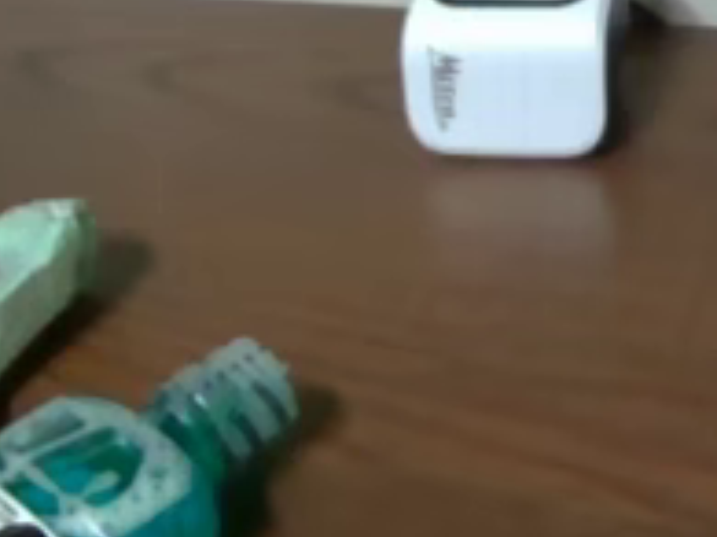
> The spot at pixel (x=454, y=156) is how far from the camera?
About 0.526 metres.
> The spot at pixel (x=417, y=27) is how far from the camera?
About 0.496 metres.
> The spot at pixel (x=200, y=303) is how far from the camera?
About 0.463 metres.
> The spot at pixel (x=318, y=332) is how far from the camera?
About 0.433 metres.
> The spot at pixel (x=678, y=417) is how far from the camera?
About 0.361 metres.
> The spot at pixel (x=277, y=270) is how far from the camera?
About 0.473 metres.
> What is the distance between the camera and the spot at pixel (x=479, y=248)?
0.460 metres, roughly.
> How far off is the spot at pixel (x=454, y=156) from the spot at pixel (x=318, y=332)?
Just about 0.129 metres.
